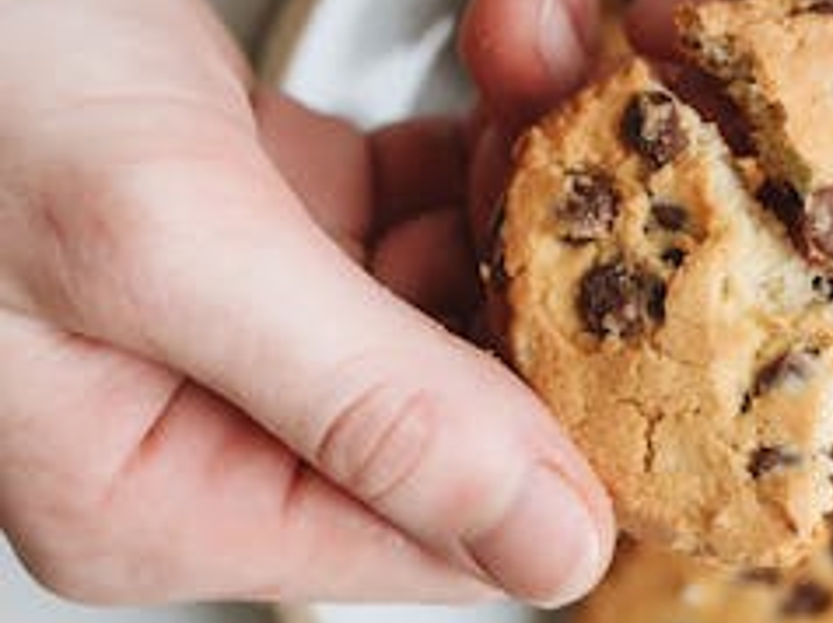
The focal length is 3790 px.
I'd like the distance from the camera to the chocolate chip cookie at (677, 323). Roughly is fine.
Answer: 46 cm
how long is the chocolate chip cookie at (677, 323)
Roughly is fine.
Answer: 6 cm
